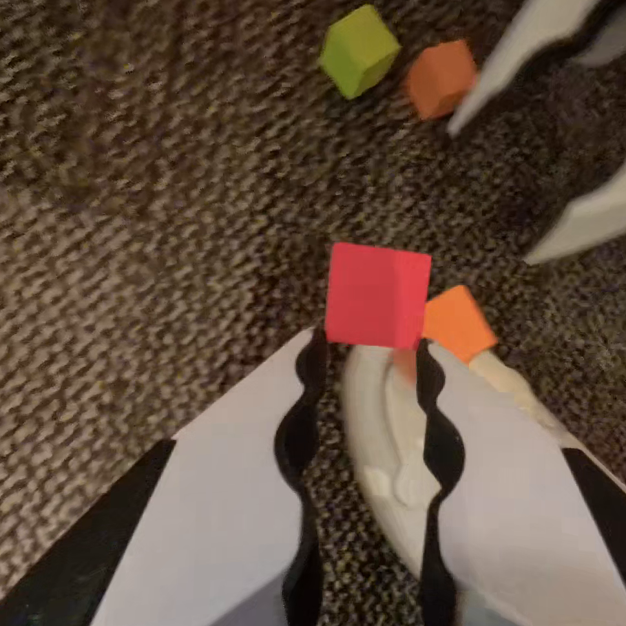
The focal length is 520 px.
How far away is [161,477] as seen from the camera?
8.8 centimetres

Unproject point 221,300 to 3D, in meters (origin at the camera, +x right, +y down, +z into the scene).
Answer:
(-0.043, -0.003, 0.269)

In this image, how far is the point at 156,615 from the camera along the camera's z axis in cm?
6.4

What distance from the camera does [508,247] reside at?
307mm

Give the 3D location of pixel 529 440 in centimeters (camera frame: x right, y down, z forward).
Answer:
(4.0, 2.4, 8.9)

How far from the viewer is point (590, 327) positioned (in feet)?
1.01

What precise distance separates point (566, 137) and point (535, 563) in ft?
1.07

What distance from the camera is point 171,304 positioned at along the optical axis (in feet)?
0.87

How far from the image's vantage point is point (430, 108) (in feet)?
0.98

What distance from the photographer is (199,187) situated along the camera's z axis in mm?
279

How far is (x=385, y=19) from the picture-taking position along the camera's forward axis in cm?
31.7

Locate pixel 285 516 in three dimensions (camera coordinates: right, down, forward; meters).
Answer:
(-0.004, 0.032, 0.077)

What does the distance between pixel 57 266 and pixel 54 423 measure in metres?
0.07

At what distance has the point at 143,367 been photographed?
0.840 feet
